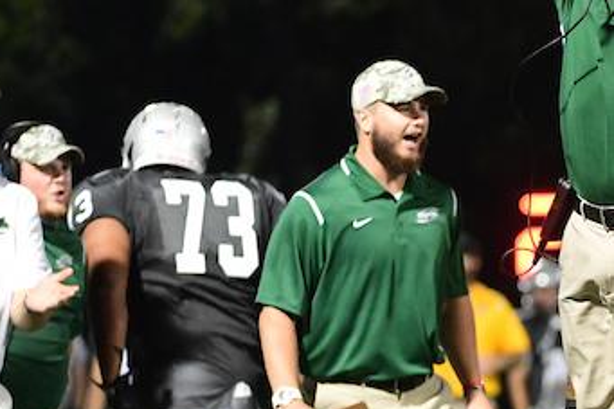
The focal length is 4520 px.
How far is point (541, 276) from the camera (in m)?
32.72
